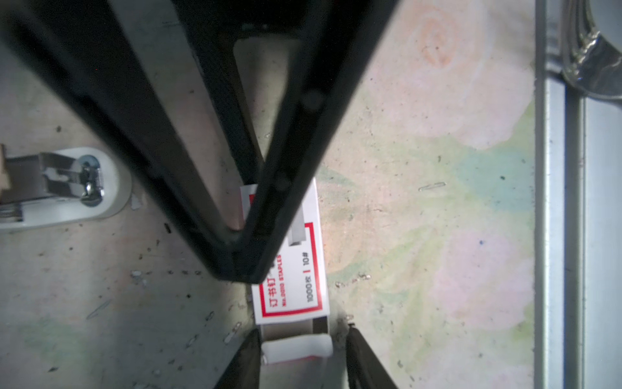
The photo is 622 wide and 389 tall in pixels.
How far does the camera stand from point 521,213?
0.333ft

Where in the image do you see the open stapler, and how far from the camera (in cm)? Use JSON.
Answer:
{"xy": [61, 188], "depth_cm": 7.6}

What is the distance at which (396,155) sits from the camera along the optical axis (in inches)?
3.94

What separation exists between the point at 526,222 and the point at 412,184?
56mm

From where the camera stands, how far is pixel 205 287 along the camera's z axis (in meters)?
0.098

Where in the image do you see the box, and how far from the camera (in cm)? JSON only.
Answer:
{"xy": [295, 289], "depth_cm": 8.6}

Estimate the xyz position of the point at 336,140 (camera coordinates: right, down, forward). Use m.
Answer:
(0.015, -0.031, 0.100)

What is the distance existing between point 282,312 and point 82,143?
4.38 inches

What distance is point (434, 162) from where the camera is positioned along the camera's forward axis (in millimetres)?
101

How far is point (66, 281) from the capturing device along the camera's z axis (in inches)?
3.80

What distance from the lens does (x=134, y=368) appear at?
97mm

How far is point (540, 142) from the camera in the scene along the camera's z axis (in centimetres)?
10.2

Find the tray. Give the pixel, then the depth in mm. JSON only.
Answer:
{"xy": [286, 326], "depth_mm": 92}

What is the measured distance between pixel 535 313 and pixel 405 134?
0.324 feet

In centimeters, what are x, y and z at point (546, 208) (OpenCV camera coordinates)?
(11.3, -0.2, 10.1)

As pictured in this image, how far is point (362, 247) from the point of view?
9.9 centimetres

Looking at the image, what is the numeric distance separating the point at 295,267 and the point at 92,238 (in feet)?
0.301
